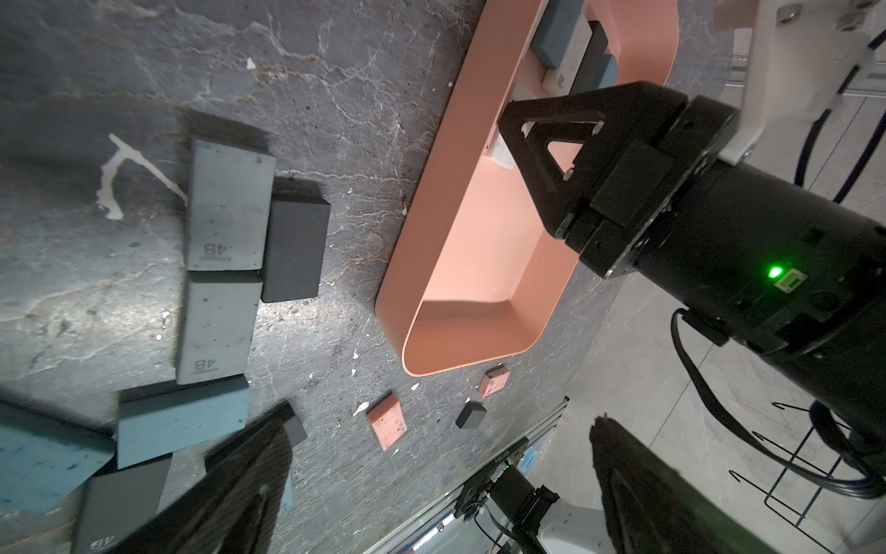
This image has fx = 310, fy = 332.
- wrist-cam vertical offset from the gripper's centerline to the grey eraser @ (223, 295): 2 centimeters up.
- the shallow salmon-pink plastic storage box @ (478, 273) distance (gripper tips): 17 centimeters.
- fingertip plane to the grey eraser @ (223, 295): 4 centimeters.
- the grey eraser @ (223, 295) lateral offset from jaws: 9 centimeters left.
